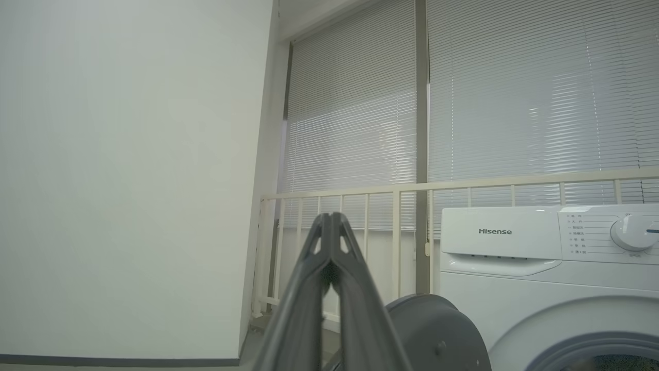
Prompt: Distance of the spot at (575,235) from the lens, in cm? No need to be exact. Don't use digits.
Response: forty-five centimetres

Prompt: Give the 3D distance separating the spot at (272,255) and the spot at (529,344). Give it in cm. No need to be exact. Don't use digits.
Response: one hundred fifty-nine centimetres

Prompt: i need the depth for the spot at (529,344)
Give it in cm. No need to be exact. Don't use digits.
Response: forty-five centimetres

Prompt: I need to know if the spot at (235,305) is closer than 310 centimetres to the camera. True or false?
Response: true

